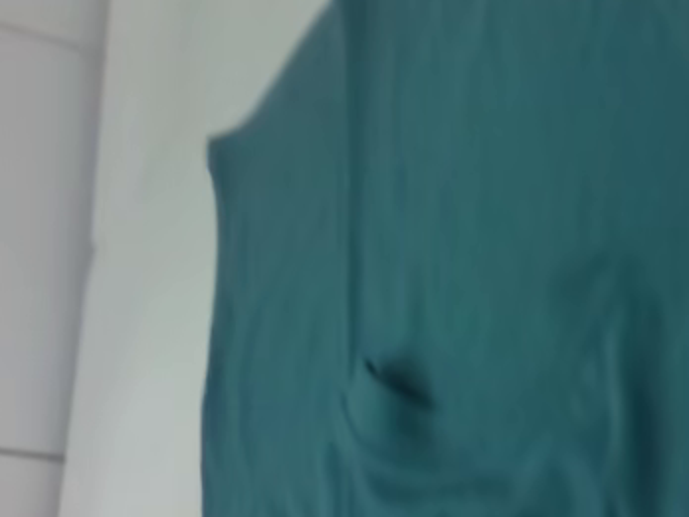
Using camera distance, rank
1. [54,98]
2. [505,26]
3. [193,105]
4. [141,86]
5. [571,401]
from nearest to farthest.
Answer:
[571,401]
[505,26]
[193,105]
[141,86]
[54,98]

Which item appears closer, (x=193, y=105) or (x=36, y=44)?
(x=193, y=105)

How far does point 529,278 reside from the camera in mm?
392

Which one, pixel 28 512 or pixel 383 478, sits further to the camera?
pixel 28 512

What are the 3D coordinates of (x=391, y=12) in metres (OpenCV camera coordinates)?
(0.021, -0.110, 0.544)

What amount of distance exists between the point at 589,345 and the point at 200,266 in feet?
1.451

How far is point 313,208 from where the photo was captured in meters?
0.589

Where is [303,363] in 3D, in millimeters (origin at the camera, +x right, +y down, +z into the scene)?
(-19, 49, 563)

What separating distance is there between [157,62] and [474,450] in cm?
64.0

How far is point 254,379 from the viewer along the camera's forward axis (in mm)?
614

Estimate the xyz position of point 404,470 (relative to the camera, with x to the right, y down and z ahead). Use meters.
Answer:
(0.023, 0.080, 0.449)

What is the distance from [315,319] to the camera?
22.07 inches

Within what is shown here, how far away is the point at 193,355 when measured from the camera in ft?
2.451

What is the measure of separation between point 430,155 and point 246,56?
0.965 feet

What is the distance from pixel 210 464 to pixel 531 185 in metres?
0.316

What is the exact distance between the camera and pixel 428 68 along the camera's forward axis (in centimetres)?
49.7

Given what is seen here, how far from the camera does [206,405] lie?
0.682m

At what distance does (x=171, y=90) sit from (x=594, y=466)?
0.640 m

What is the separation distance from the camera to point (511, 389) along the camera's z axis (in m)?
0.389

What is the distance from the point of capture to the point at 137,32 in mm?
1060

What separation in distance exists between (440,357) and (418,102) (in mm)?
117

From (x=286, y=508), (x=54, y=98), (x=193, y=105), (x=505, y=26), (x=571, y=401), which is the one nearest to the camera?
(x=571, y=401)

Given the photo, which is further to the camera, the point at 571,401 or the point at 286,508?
the point at 286,508
